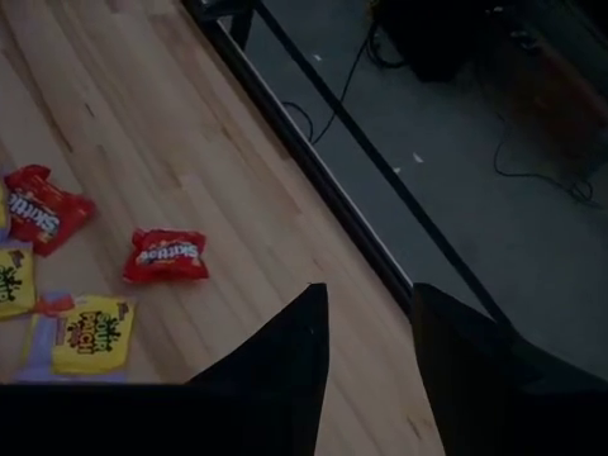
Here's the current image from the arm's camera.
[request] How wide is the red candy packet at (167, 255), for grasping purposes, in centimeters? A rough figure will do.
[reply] 7cm
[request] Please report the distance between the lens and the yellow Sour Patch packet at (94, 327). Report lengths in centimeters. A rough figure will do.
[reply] 37cm
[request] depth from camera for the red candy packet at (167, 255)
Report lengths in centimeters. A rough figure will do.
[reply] 42cm
